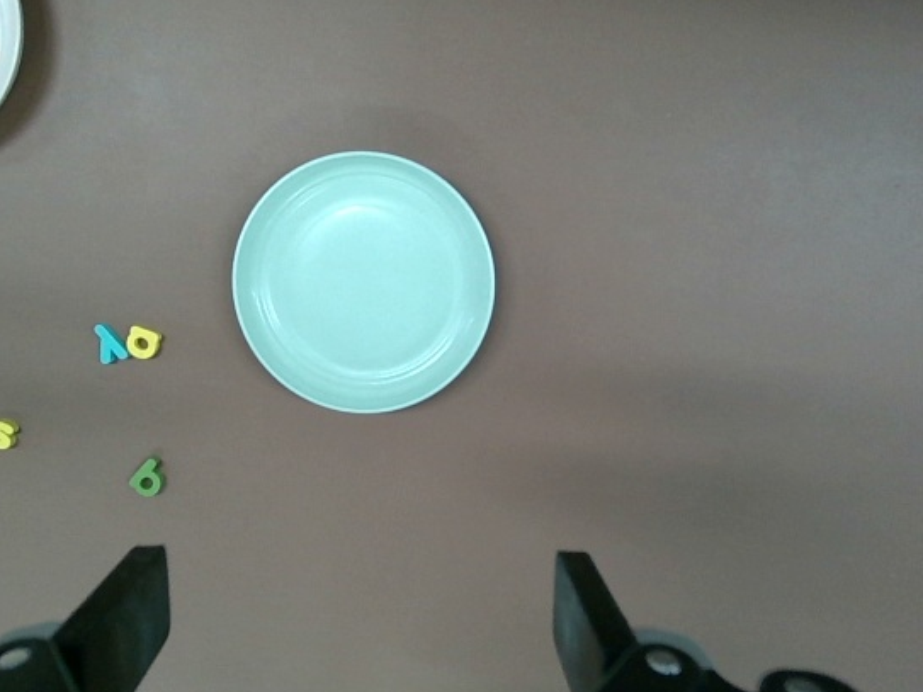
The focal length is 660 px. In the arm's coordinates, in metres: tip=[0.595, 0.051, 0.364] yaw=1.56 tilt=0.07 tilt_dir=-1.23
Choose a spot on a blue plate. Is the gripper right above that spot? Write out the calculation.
Blue plate: at (362, 264)
Spot straight below the gripper: (420, 338)
Offset right in the image ~ -0.044 m
Offset up in the image ~ 0.059 m
Image right, in the arm's axes = (cos(yaw), sin(yaw)) = (cos(1.56), sin(1.56)) = (0.011, 1.000)
Image up, in the arm's axes = (-sin(yaw), cos(yaw)) = (-1.000, 0.011)
Move = offset right * image right + offset up * image up = -0.044 * (0.011, 1.000) + 0.059 * (-1.000, 0.011) = (-0.059, -0.043) m
Goal = tip + move = (0.595, 0.051) + (-0.059, -0.043) = (0.536, 0.008) m
Distance to move = sqrt((-0.059)**2 + (-0.043)**2) = 0.073 m
Lined up (within 0.02 m)? 0.073 >= 0.02, so no
